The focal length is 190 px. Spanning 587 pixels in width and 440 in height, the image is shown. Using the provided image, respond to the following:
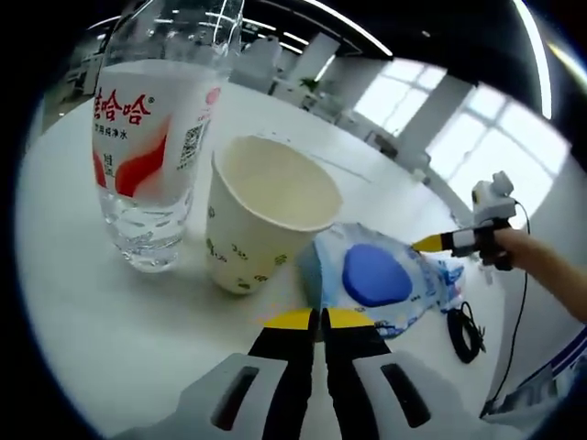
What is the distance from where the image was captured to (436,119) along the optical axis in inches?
84.57

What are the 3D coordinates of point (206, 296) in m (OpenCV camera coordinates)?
(-0.065, 0.044, 0.103)

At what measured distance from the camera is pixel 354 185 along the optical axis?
0.376 m

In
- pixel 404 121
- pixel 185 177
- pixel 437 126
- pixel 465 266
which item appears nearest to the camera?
pixel 185 177

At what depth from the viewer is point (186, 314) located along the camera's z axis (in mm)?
87

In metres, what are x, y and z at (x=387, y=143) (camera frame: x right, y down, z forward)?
(1.110, -1.204, 2.524)

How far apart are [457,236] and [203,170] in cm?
31.3

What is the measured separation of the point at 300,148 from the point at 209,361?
1.214 ft

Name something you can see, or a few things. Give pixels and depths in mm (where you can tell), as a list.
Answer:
- clear water bottle (138,156)
- paper cup (261,216): 60 mm
- black coiled cable (463,330)
- white wipes pack (376,275): 185 mm

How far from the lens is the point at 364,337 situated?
7.0cm

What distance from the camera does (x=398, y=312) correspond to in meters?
0.171

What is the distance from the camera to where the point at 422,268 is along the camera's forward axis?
0.238 meters

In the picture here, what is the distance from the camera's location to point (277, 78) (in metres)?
2.290

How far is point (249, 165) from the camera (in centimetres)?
10.4

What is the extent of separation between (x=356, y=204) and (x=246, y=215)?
0.886 feet

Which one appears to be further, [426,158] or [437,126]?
[437,126]

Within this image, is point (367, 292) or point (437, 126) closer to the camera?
point (367, 292)

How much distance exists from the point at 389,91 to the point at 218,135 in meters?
3.935
